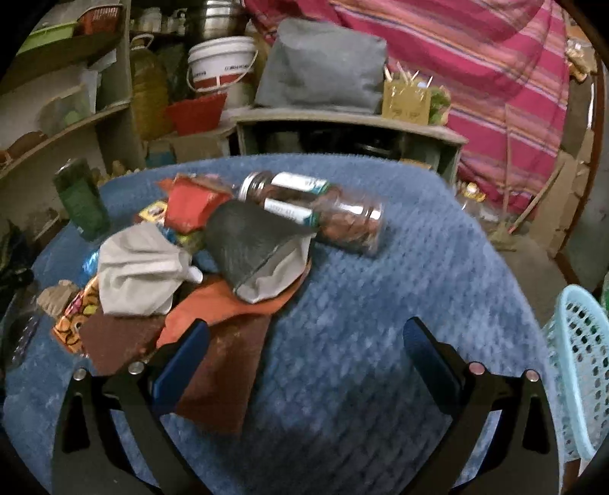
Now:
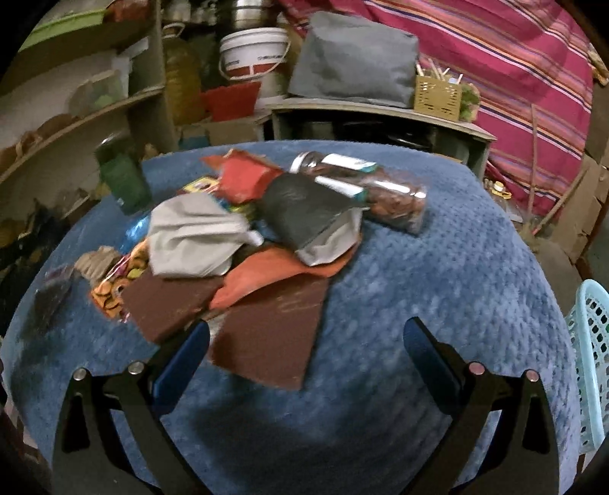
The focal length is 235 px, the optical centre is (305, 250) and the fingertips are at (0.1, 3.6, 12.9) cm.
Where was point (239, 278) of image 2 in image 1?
[178, 320]
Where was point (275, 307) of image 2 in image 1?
[214, 349]
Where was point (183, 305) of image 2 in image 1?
[131, 345]
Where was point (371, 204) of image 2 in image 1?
[321, 228]
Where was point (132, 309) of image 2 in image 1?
[89, 346]
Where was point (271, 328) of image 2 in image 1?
[211, 371]
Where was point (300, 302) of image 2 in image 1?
[240, 343]
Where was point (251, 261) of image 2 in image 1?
[191, 300]
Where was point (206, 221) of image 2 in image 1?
[148, 259]
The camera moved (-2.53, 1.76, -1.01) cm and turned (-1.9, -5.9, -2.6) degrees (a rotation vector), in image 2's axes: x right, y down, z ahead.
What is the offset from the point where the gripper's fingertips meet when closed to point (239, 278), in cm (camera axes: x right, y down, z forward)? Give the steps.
Same point in image 1: (178, 320)
Lens distortion: too large to triangulate
Estimated depth ≈ 14.0 cm
Right of the camera = (x - centre x) × depth / focal length = (239 - 305) × 14.0 / 235 = -3.9 cm
Down from the camera = (y - centre y) × depth / focal length = (278 - 250) × 14.0 / 235 = 1.7 cm
From the fingertips = (right, down, depth) - fingertips = (-3.9, 1.7, 14.0) - (0.1, 3.6, 12.9) = (-4.0, -1.9, 1.1) cm
Between the fingers? no
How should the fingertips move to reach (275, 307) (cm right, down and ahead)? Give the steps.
Same point in image 1: (214, 349)
Lens distortion: too large to triangulate
Estimated depth ≈ 14.2 cm
Right of the camera = (x - centre x) × depth / focal length = (275 - 305) × 14.2 / 235 = -1.8 cm
Down from the camera = (y - centre y) × depth / focal length = (307 - 250) × 14.2 / 235 = 3.4 cm
From the fingertips = (right, down, depth) - fingertips = (-1.8, 3.4, 14.2) - (0.1, 3.6, 12.9) = (-1.9, -0.2, 1.3) cm
Between the fingers? maybe
